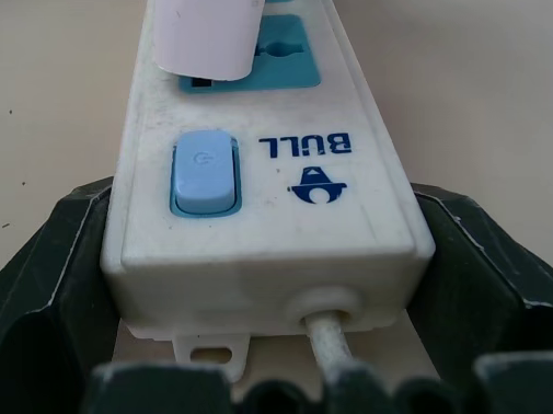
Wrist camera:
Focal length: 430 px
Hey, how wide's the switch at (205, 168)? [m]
Around 0.011 meters across.
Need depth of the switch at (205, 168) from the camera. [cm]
About 7.7 centimeters.
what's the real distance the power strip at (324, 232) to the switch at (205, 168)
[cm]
Looks like 2.3 centimeters.
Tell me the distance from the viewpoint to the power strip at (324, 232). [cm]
About 7.0 centimeters.
